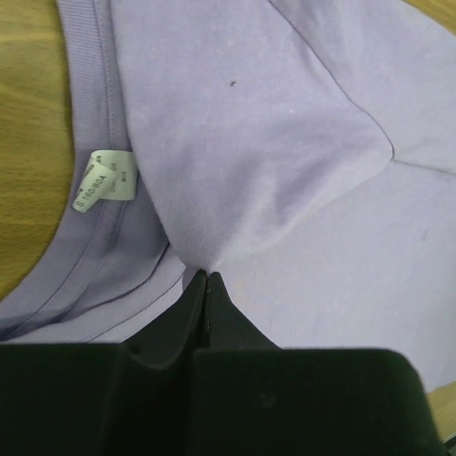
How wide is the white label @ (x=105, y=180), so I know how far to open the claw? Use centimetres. Approx. 2.6 cm.
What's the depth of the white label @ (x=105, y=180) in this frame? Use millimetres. Approx. 169 mm.
